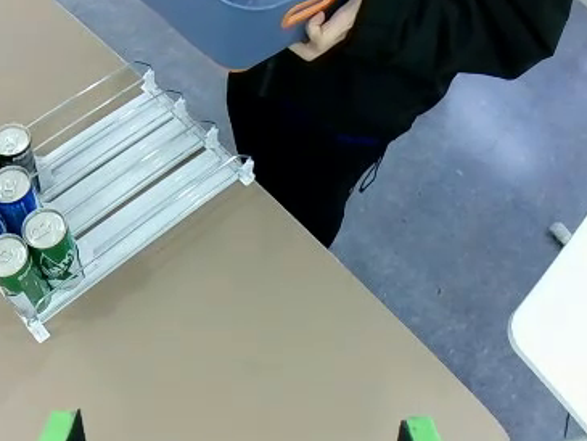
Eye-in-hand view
Prompt: Quick one: depth of the surface at (134, 224)? Report lengths in mm.
Response: ~764 mm

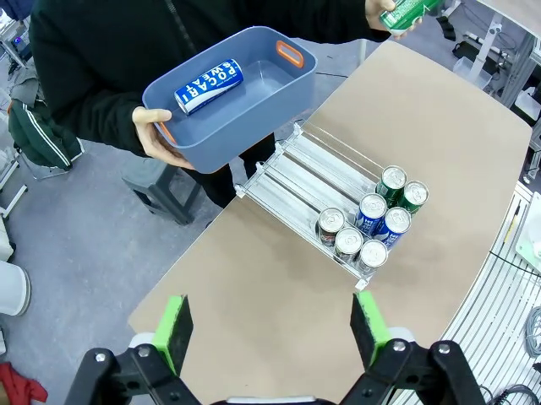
Prompt: Quick one: depth of the surface at (194, 392)? Report lengths in mm.
Response: ~587 mm

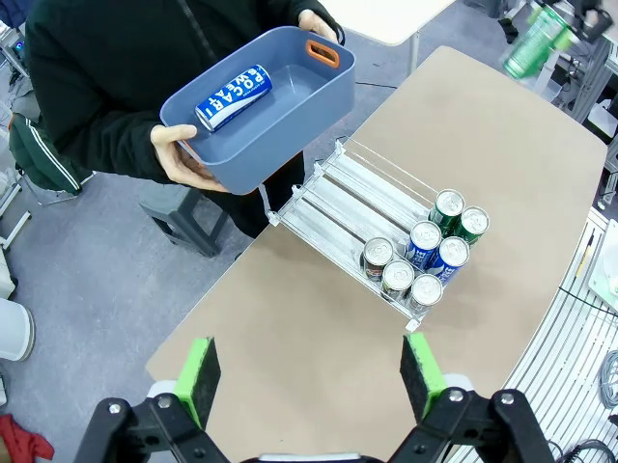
Prompt: Quick one: depth of the surface at (563, 449)? Report lengths in mm.
Response: ~567 mm

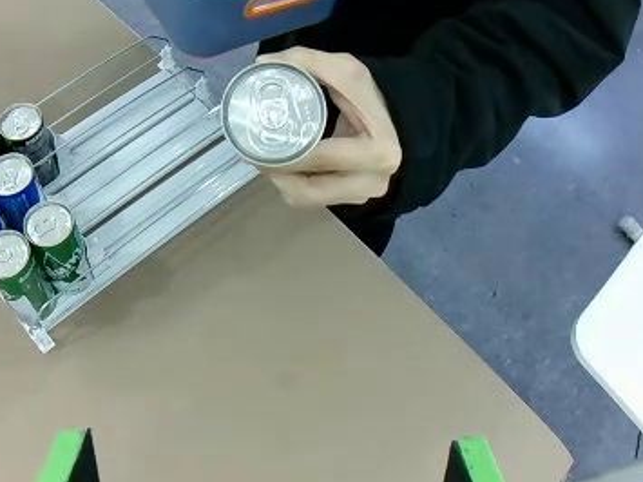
Prompt: Quick one: depth of the surface at (424, 443)? Report lengths in mm.
Response: ~700 mm

